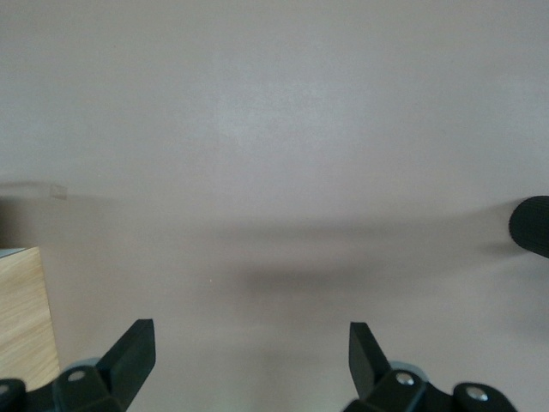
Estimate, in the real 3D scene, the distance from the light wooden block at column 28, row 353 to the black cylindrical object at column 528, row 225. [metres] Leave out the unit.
0.83
